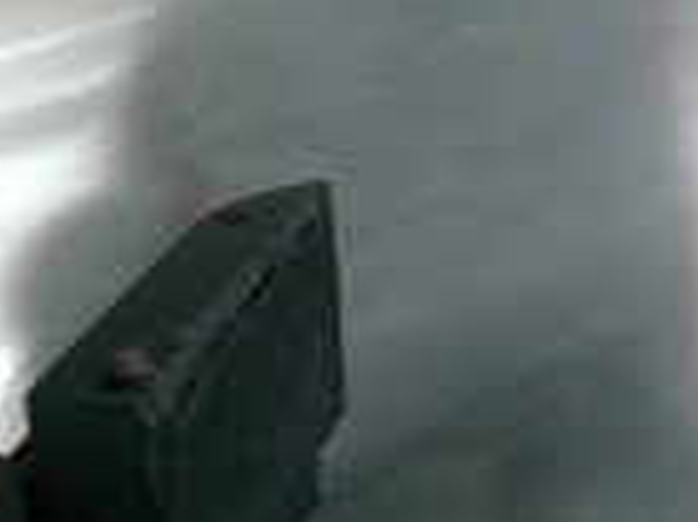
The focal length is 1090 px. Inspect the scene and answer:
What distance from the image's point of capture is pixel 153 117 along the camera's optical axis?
0.23m

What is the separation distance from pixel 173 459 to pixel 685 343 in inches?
6.34

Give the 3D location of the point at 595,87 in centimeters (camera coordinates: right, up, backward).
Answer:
(5.3, 3.8, -23.1)

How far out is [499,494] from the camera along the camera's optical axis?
0.21 m

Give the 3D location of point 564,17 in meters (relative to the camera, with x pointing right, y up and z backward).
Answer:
(0.048, 0.054, -0.236)

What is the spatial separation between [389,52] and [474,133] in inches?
0.99

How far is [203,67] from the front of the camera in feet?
0.76

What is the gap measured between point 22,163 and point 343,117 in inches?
2.40

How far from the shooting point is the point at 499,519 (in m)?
0.20

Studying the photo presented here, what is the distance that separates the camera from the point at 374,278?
8.65 inches

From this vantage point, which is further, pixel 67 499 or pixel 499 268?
pixel 499 268

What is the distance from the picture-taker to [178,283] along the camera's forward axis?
0.09 metres

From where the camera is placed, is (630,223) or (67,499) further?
(630,223)

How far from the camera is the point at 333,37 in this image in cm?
23.4

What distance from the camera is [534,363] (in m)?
0.21

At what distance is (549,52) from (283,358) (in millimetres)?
160

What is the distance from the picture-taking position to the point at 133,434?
7.2 cm

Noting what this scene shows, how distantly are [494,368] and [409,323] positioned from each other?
19 mm

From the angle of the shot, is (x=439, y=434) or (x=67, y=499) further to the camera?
(x=439, y=434)

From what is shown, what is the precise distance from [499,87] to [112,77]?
0.254 feet

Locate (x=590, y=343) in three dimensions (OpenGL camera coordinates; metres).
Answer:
(0.048, -0.017, -0.215)
